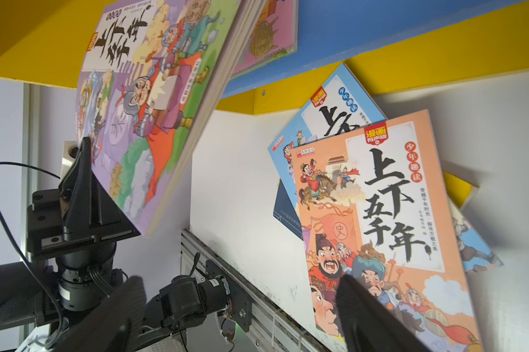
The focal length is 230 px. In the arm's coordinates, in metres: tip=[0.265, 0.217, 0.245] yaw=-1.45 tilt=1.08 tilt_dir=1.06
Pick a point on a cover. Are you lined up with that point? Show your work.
Cover: pixel (378, 223)
Going straight down, the gripper lands at: (434, 230)
Error right in the picture ≈ -0.050 m
Error up in the picture ≈ -0.002 m
Picture right, in the arm's axes = (cos(yaw), sin(yaw)) = (cos(-1.45), sin(-1.45)) = (0.121, -0.993)
Picture up, in the arm's axes = (-sin(yaw), cos(yaw)) = (0.993, 0.121)
Move = error right · picture right + error up · picture up = -0.050 · (0.121, -0.993) + (-0.002) · (0.993, 0.121) = (-0.008, 0.049) m
Goal = tip + move = (0.265, 0.217) + (-0.008, 0.049) = (0.257, 0.266) m
Distance to move = √((-0.008)² + 0.049²) = 0.050 m
Lined up (within 0.02 m)? 0.050 ≥ 0.02, so no
